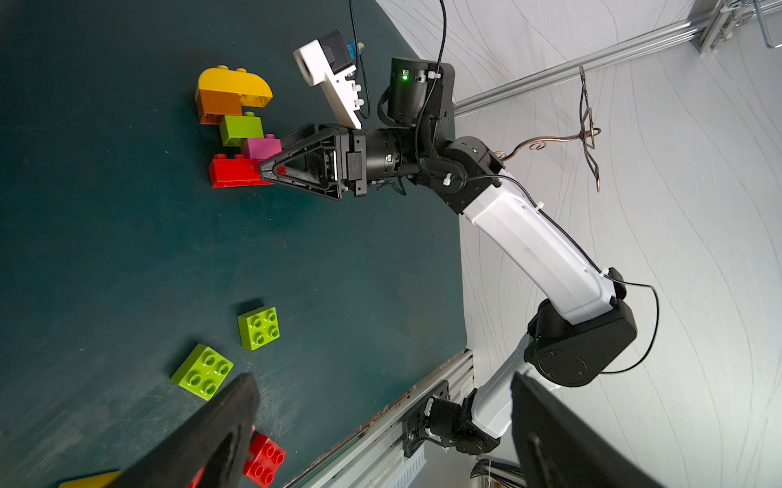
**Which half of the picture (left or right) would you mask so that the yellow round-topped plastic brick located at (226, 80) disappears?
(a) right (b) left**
(b) left

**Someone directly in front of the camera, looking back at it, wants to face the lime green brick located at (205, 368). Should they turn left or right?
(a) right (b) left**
(a) right

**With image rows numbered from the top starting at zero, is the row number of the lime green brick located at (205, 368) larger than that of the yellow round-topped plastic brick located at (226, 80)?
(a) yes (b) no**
(a) yes

